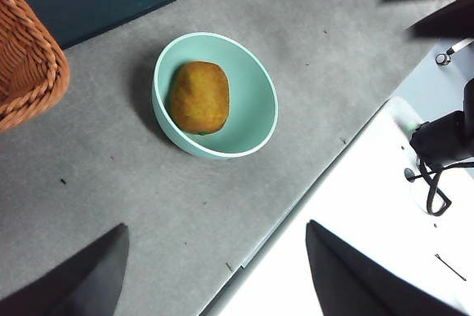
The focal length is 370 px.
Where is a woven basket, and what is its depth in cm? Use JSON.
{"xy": [0, 69], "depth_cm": 28.4}
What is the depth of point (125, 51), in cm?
36.0
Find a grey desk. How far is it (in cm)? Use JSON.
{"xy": [115, 184], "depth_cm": 31.1}
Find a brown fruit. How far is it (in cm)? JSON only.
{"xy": [198, 97], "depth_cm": 32.4}
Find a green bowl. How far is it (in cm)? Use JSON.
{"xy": [255, 129], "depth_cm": 35.5}
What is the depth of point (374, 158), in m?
0.463
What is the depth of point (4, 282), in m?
0.255
